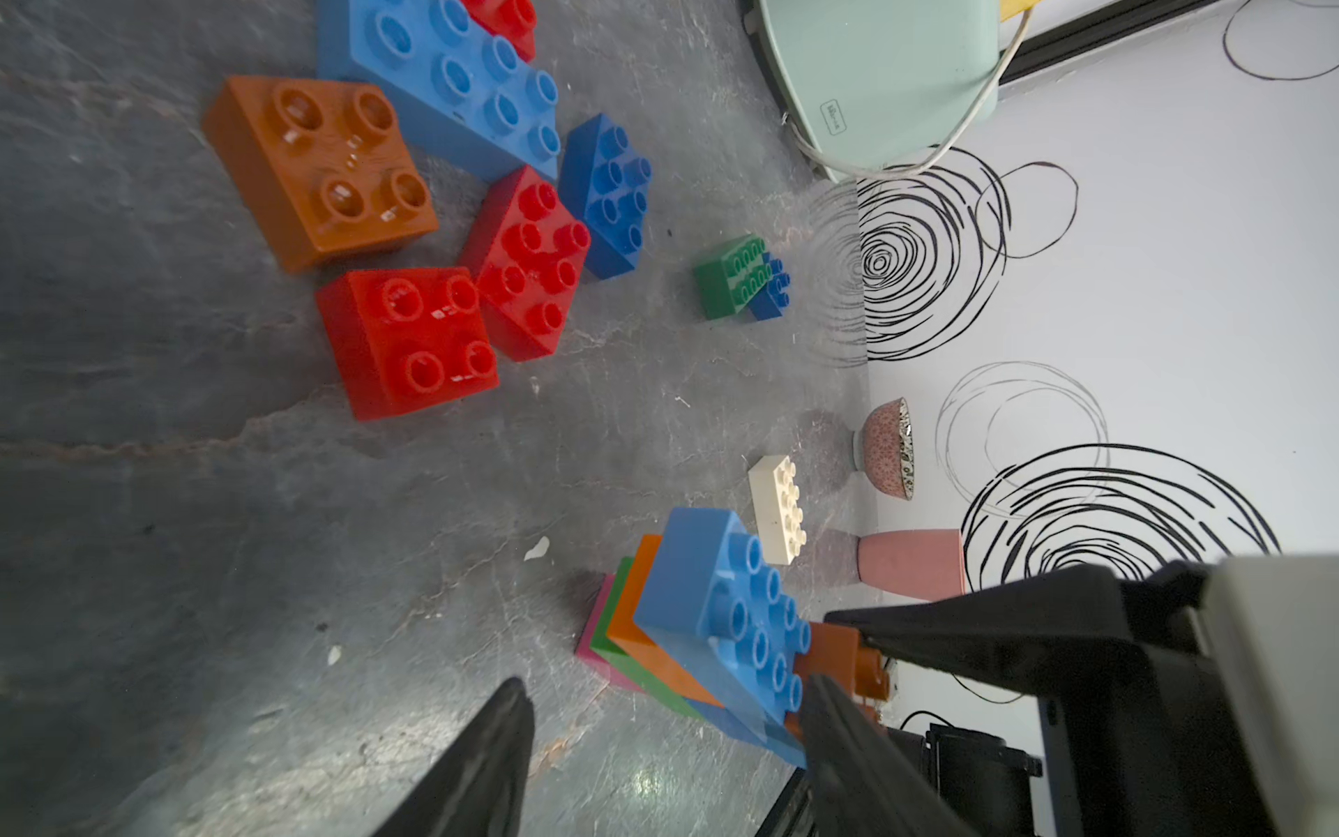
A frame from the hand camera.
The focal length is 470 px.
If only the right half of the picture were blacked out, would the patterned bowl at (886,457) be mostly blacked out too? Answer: yes
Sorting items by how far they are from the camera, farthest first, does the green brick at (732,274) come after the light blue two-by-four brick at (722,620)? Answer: no
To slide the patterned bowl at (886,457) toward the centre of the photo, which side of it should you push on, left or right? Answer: right
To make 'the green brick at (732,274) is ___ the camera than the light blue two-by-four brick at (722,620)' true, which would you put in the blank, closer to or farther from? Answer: farther from
